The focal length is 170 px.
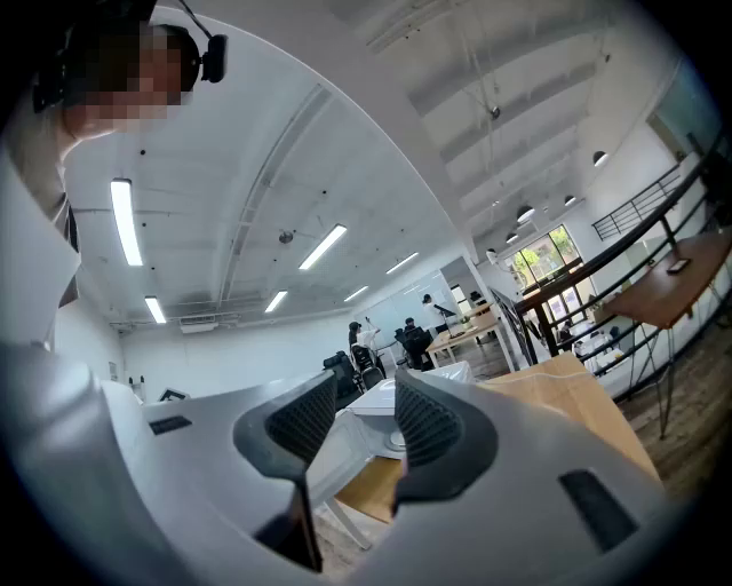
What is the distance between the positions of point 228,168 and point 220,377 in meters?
4.997

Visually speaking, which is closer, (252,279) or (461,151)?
(461,151)

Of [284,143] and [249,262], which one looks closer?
[284,143]

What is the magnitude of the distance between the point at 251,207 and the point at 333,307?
5009 millimetres

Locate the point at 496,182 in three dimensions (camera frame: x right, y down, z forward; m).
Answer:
(3.290, -2.727, 3.345)

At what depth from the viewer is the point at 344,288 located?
689.4 centimetres

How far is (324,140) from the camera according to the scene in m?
1.827

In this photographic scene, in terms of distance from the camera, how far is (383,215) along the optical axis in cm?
383.8

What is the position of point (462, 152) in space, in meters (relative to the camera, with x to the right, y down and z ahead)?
(1.817, -2.615, 2.524)

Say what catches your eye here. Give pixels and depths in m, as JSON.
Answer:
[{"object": "microwave", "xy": [383, 404], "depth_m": 0.528}]

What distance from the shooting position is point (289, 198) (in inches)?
98.46

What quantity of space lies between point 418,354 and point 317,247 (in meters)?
2.436

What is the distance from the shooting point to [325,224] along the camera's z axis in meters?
3.428

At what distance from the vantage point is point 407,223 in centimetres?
445.7

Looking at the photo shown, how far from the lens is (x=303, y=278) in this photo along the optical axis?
5.037 meters

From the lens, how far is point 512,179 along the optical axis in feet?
10.612

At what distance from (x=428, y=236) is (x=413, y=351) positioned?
397.2 centimetres

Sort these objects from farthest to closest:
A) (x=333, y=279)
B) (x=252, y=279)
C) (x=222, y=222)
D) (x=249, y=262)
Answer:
(x=333, y=279) → (x=252, y=279) → (x=249, y=262) → (x=222, y=222)
